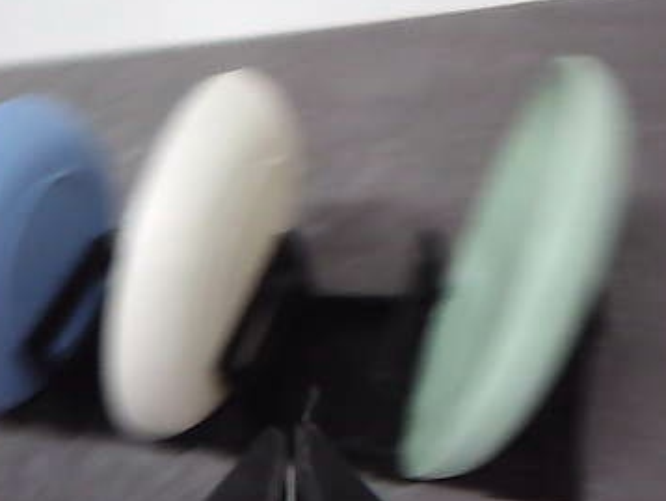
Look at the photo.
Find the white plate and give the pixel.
199,248
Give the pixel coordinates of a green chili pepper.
Green chili pepper not found
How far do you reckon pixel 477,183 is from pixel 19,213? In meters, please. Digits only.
0.30
